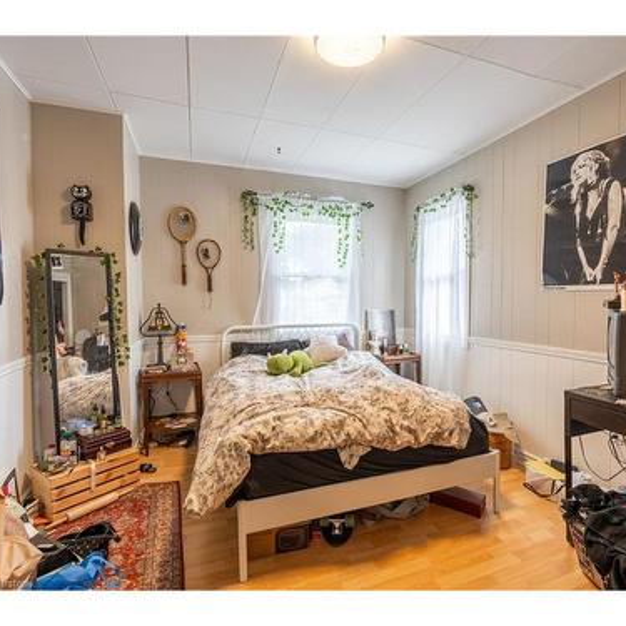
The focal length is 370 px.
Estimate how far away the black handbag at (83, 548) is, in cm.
161.5
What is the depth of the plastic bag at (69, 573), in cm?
128.4
